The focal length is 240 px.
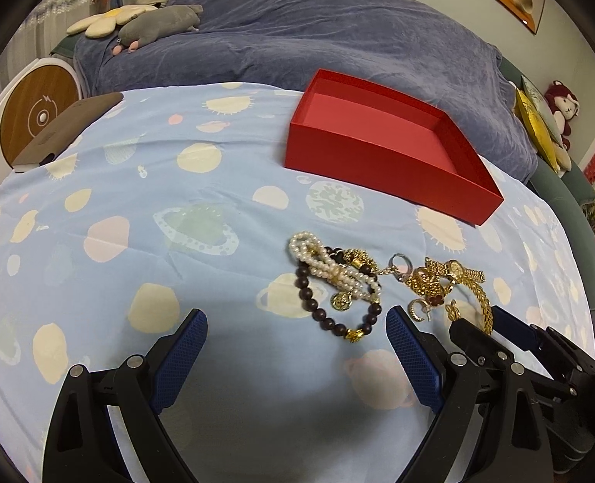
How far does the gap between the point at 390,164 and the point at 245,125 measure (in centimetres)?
16.9

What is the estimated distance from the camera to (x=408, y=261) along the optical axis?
0.180 meters

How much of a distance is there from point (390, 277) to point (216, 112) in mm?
277

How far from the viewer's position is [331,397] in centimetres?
11.4

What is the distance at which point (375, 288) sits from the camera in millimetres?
142

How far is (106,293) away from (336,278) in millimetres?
159

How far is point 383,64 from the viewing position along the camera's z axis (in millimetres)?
675

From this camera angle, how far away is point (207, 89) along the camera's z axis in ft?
0.998

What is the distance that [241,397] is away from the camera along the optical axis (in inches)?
4.21

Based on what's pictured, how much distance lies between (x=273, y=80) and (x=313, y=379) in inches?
32.04

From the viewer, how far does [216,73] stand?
631 mm

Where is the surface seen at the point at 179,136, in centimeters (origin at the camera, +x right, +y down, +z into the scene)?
(-13.1, -11.7, 22.4)

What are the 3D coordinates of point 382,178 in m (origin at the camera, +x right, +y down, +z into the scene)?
(0.079, -0.060, 0.209)

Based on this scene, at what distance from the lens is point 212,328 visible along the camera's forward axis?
127mm

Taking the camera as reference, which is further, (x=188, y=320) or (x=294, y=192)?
(x=294, y=192)

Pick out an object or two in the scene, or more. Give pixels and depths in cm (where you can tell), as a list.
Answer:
- dark bead bracelet (316, 307)
- gold watch (455, 268): 18.2 cm
- brown flat case (66, 127)
- empty red box (388, 150): 18.5 cm
- gold chain bracelet (485, 303)
- pearl strand (327, 265)

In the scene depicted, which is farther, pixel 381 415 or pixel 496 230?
pixel 496 230

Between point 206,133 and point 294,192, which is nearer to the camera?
point 294,192
